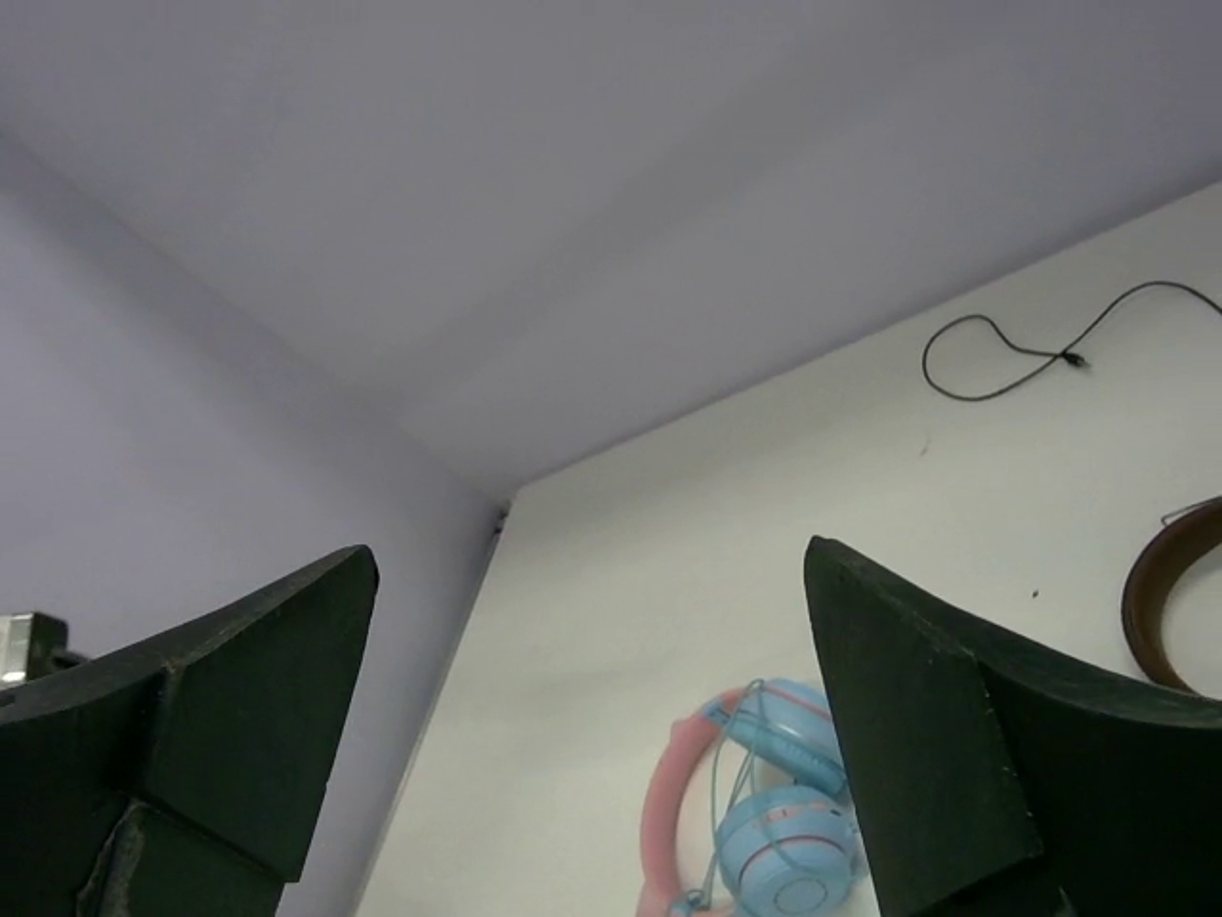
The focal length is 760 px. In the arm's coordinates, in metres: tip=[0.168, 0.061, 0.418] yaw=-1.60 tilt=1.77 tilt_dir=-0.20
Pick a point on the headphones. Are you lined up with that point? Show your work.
Headphones: at (787, 858)
Spot straight below the gripper: below the image
Error right in the image ≈ -0.150 m
Error up in the image ≈ 0.118 m
Image right, in the arm's axes = (cos(yaw), sin(yaw)) = (cos(-1.60), sin(-1.60)) = (-0.029, -1.000)
Image up, in the arm's axes = (-sin(yaw), cos(yaw)) = (1.000, -0.029)
Move = error right × image right + error up × image up = -0.150 × (-0.029, -1.000) + 0.118 × (1.000, -0.029) = (0.122, 0.147) m
New position = tip + move = (0.168, 0.061) + (0.122, 0.147) = (0.290, 0.208) m
Distance to move = √(0.122² + 0.147²) = 0.191 m
Lined up (within 0.02 m)? 0.191 ≥ 0.02, so no
